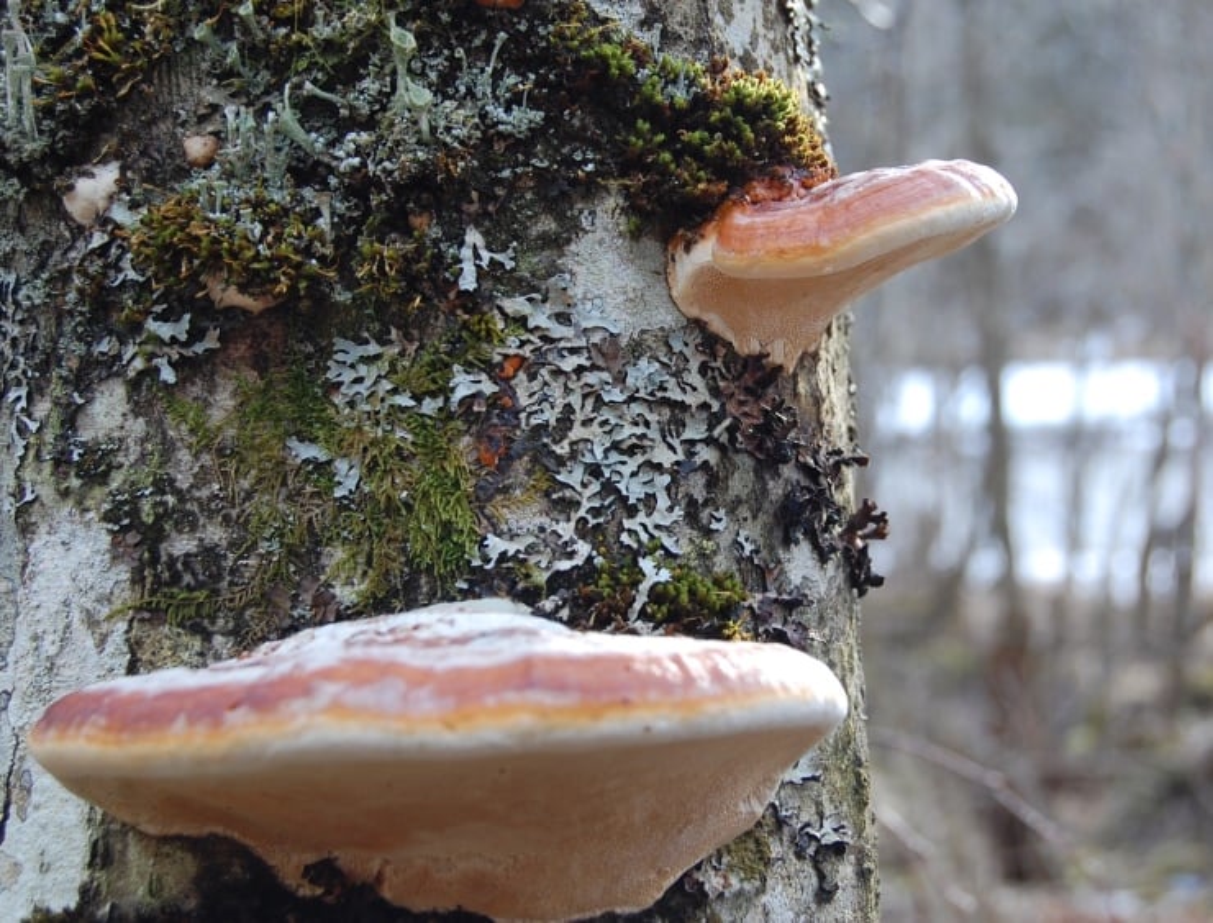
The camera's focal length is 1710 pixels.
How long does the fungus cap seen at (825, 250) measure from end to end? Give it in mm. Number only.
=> 90
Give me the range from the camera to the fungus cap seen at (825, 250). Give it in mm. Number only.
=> 426
